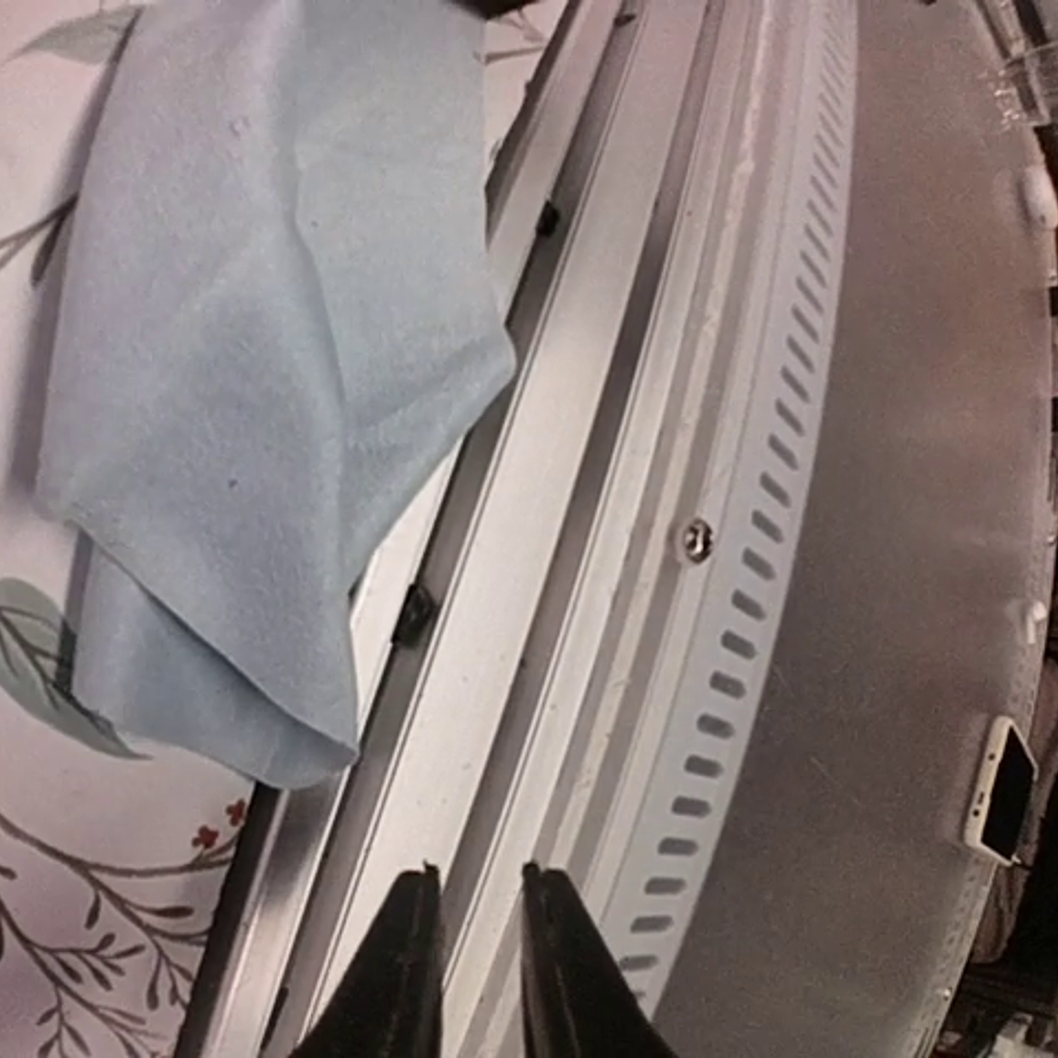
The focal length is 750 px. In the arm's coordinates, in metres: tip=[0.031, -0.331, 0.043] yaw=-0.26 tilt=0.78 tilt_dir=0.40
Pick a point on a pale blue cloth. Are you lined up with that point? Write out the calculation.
Pale blue cloth: pixel (283, 340)
Spot straight below the gripper: (353, 815)
Offset right in the image: about -0.022 m
Offset up in the image: about 0.074 m
Image right, in the arm's axes = (cos(yaw), sin(yaw)) = (cos(-0.26), sin(-0.26)) = (0.966, -0.257)
Image up, in the arm's axes = (-sin(yaw), cos(yaw)) = (0.257, 0.966)
Move = offset right * image right + offset up * image up = -0.022 * (0.966, -0.257) + 0.074 * (0.257, 0.966) = (-0.002, 0.077) m
Target = tip + move = (0.031, -0.331) + (-0.002, 0.077) = (0.029, -0.254) m
Distance to move = sqrt((-0.002)^2 + 0.077^2) = 0.077 m
Lined up (within 0.02 m)? 0.077 >= 0.02, so no
